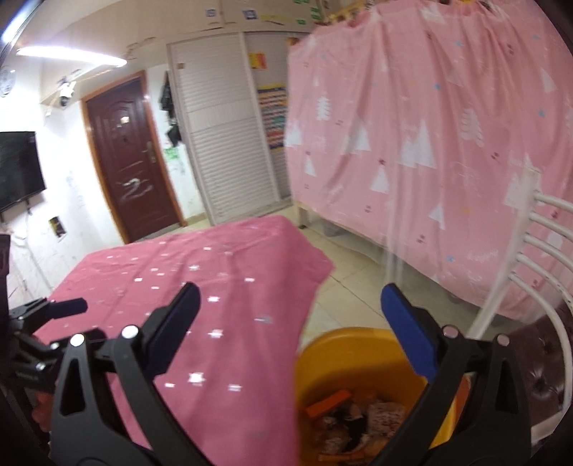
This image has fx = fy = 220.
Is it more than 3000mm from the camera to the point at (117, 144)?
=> no
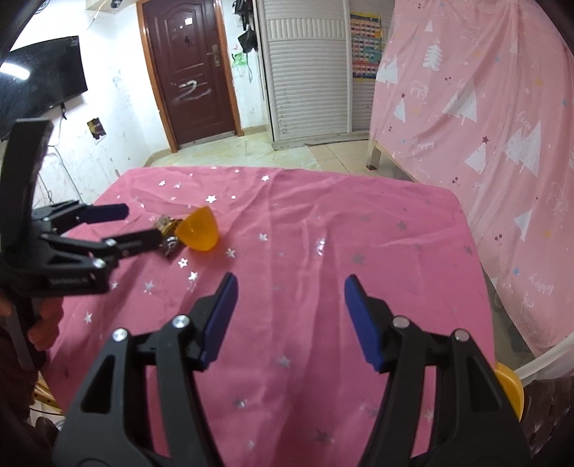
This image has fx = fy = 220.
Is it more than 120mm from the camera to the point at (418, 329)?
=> no
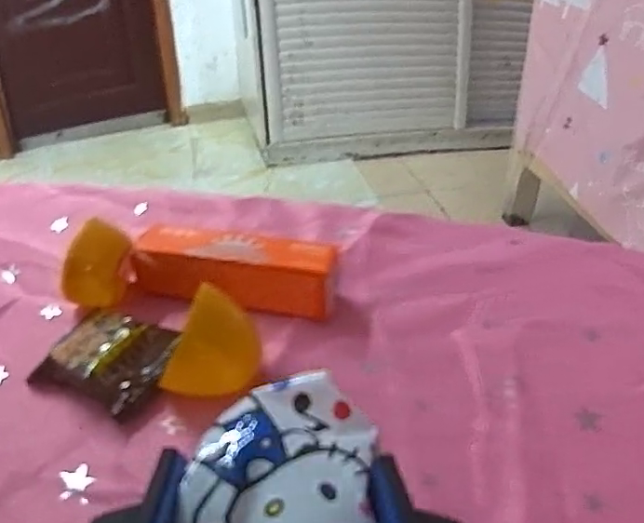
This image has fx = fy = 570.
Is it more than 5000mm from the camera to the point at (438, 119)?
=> no
